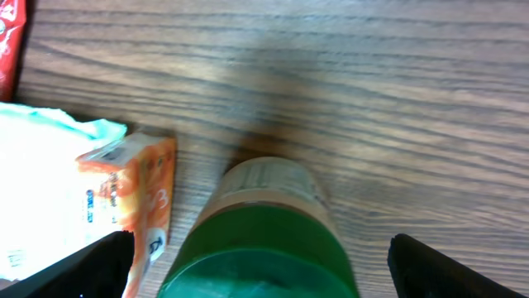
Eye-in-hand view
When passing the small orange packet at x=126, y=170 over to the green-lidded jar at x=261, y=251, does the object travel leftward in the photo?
no
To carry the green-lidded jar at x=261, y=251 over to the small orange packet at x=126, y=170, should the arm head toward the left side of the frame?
yes
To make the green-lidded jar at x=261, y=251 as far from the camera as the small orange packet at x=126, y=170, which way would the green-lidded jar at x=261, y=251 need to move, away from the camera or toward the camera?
away from the camera
